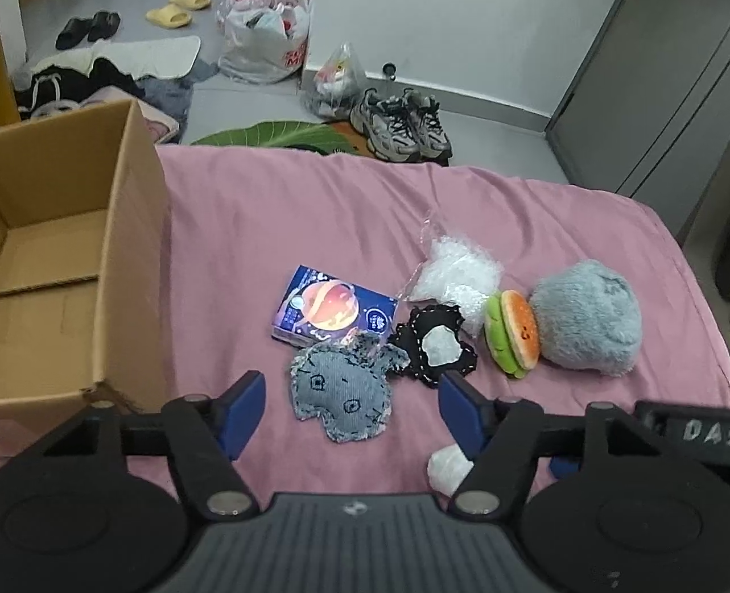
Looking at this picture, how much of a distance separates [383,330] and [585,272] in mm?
150

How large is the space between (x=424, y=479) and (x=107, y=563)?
21.8 cm

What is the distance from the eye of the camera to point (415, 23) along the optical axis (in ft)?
3.48

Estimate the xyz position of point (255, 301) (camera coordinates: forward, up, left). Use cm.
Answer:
(28.1, -0.3, 7.4)

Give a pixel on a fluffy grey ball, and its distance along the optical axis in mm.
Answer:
(587,326), 256 mm

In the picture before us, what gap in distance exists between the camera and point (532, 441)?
3.17 inches

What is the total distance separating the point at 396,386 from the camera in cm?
26.5

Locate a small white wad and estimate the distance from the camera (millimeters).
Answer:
(448,468), 219 millimeters

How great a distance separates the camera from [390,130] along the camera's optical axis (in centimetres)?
104.3

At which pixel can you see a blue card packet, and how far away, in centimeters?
[331, 311], 26.6 centimeters

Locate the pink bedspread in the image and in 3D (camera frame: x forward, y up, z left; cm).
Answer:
(302, 218), at (32.5, 6.1, 4.8)

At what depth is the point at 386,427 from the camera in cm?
25.0

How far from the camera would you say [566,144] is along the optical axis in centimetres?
131.1

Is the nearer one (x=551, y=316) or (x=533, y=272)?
(x=551, y=316)

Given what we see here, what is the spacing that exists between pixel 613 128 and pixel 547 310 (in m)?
1.15

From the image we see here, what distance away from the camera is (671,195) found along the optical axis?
2.887 feet

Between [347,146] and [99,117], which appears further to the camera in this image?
[347,146]

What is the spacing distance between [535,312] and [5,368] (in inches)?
14.71

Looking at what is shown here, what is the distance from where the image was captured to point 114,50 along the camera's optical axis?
3.669ft

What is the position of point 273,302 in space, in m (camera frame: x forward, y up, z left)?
(0.283, -0.004, 0.062)

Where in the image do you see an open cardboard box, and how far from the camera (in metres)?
(27, 263), 0.241 metres

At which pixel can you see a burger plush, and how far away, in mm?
(511, 334), 266 mm

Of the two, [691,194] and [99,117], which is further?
[691,194]
